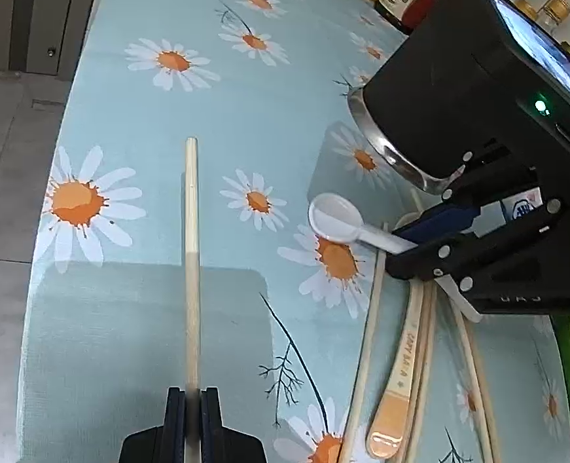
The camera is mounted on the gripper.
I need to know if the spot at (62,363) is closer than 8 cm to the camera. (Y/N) N
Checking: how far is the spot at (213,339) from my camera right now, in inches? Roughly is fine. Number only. 6
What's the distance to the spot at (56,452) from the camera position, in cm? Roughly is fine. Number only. 10
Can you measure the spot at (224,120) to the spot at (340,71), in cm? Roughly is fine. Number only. 18
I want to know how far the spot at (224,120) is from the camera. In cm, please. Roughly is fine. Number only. 23
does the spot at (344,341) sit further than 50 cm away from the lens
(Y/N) N
